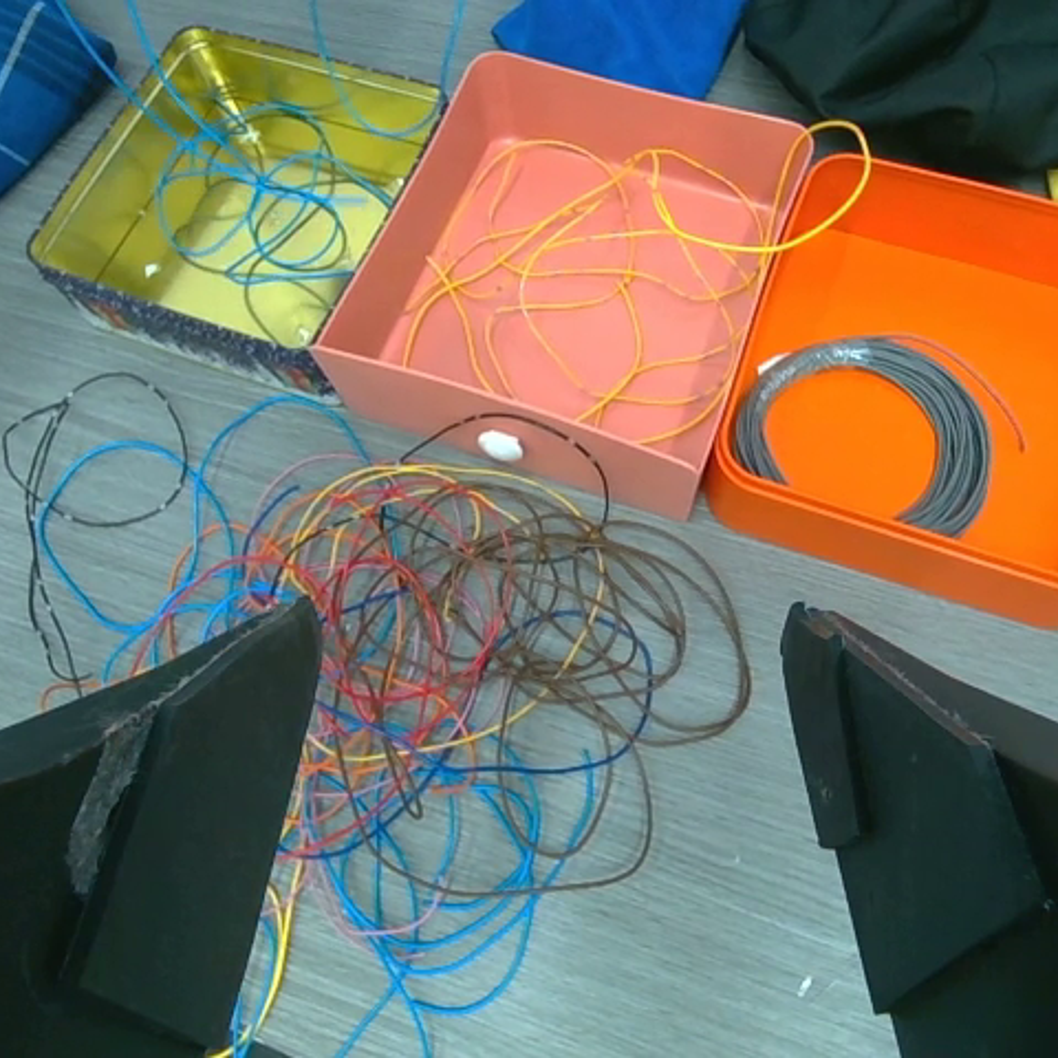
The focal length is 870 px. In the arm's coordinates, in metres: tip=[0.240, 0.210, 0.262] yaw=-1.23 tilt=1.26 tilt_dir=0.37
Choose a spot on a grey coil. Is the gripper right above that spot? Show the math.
Grey coil: at (851, 430)
Spot straight below the gripper: (607, 781)
Error right in the image ~ 0.122 m
Error up in the image ~ 0.166 m
Image right, in the arm's axes = (cos(yaw), sin(yaw)) = (cos(-1.23), sin(-1.23)) = (0.334, -0.942)
Image up, in the arm's axes = (-sin(yaw), cos(yaw)) = (0.942, 0.334)
Move = error right * image right + error up * image up = 0.122 * (0.334, -0.942) + 0.166 * (0.942, 0.334) = (0.197, -0.059) m
New position = tip + move = (0.240, 0.210) + (0.197, -0.059) = (0.437, 0.151) m
Distance to move = sqrt(0.197**2 + (-0.059)**2) = 0.206 m
Lined up (within 0.02 m)? 0.206 >= 0.02, so no
